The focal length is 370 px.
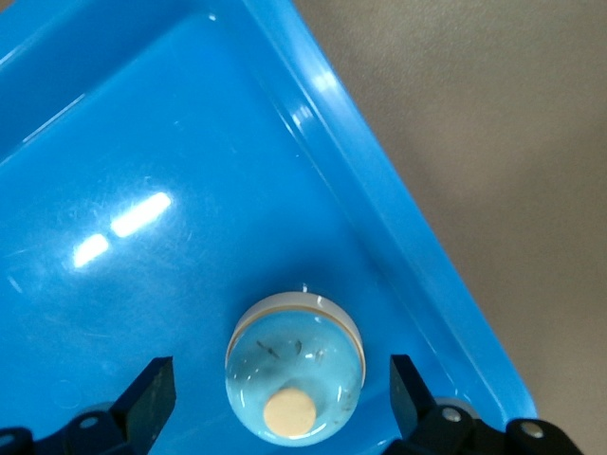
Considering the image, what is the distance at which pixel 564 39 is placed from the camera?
0.490 ft

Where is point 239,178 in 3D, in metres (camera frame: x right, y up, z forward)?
(-0.029, 0.022, 0.161)

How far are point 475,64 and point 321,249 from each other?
10.2 centimetres

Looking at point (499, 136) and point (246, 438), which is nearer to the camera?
point (499, 136)

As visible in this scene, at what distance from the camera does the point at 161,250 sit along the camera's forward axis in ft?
0.56

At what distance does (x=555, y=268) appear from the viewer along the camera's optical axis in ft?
0.55

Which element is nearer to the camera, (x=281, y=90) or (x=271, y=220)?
(x=281, y=90)

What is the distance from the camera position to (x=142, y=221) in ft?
0.55

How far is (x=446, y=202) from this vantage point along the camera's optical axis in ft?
0.54

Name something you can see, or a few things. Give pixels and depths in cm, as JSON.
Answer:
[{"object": "light blue bell", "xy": [295, 371], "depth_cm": 14.2}]

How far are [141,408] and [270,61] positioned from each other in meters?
0.13

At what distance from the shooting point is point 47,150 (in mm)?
161

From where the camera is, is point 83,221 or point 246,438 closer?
point 83,221

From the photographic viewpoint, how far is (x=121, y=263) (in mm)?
171

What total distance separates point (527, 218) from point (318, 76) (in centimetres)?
11.4

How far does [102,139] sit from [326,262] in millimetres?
113

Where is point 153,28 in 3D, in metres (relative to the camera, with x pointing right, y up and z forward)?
(-0.060, 0.079, 0.144)

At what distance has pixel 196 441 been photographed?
0.19 metres
